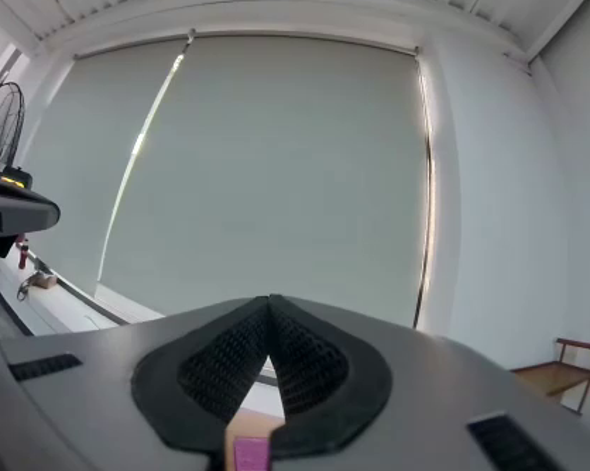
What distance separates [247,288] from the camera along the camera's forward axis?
0.993 metres

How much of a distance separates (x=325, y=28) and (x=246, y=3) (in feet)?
2.025

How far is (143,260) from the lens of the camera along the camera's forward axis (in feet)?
3.286

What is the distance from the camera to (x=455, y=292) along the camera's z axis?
80.6 centimetres

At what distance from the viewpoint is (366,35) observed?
106.4 centimetres

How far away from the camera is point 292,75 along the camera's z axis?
3.563 feet

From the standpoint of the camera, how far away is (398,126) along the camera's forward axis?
105.7 centimetres

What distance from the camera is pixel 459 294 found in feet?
2.574

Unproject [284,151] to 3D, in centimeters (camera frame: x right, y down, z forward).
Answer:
(-5.1, -43.8, 104.5)

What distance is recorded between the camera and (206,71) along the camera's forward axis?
1.095 metres

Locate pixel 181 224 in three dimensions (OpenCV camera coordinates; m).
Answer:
(-0.593, -0.040, 1.017)

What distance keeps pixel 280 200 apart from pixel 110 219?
1052 mm

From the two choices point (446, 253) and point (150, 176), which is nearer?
point (446, 253)

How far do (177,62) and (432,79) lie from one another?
5.983 ft

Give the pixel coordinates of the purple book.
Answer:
[250, 468]

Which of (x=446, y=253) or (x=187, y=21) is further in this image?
(x=187, y=21)

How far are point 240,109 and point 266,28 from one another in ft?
2.514
